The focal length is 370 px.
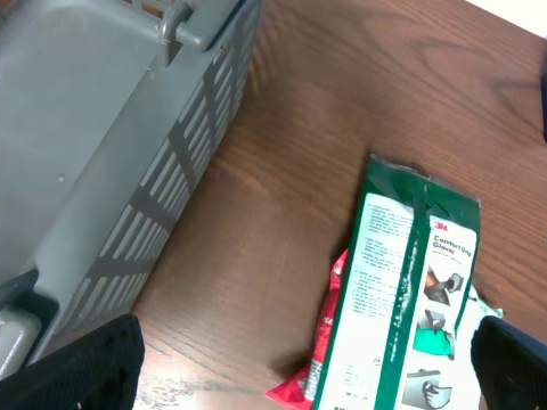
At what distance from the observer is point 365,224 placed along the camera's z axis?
35.4 cm

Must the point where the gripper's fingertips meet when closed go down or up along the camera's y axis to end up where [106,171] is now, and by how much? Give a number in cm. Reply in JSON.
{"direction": "up", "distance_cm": 5.0}

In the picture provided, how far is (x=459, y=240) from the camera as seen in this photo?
1.181 feet

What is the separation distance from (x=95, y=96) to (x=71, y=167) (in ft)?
0.26

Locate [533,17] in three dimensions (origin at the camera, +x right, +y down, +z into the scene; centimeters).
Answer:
(33.6, -24.2, 44.6)

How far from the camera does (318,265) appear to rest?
15.15 inches

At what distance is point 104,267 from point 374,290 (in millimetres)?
236

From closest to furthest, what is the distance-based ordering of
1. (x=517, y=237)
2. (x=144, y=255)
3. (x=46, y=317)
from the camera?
1. (x=46, y=317)
2. (x=144, y=255)
3. (x=517, y=237)

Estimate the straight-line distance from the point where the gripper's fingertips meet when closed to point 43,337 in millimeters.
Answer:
124

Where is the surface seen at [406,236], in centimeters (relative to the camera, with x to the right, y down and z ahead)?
(13.0, 3.1, 35.3)

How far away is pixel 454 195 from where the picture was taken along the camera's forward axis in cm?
38.1

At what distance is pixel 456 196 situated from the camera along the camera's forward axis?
0.38 metres

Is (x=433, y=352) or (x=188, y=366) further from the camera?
(x=188, y=366)

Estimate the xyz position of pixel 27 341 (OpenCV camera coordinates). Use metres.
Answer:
(-0.097, 0.054, 0.153)

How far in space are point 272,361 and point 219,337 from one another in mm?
57

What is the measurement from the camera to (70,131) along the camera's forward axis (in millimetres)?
389

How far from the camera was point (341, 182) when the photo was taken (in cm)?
40.5

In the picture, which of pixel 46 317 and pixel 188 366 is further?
pixel 188 366

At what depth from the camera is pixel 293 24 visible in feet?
1.44

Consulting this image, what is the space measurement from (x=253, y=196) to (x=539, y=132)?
14.51 inches

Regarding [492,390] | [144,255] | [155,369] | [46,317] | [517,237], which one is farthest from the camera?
[517,237]

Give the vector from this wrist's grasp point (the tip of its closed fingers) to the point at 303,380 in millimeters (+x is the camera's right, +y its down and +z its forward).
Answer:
(21, 127, 240)

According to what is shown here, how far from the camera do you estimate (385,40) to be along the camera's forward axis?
0.45m

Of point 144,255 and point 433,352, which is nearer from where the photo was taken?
point 144,255

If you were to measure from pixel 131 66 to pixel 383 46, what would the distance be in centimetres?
29.2

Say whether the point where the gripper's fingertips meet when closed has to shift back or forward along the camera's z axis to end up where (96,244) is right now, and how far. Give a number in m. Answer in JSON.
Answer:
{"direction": "forward", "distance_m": 0.078}

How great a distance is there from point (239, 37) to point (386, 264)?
236 millimetres
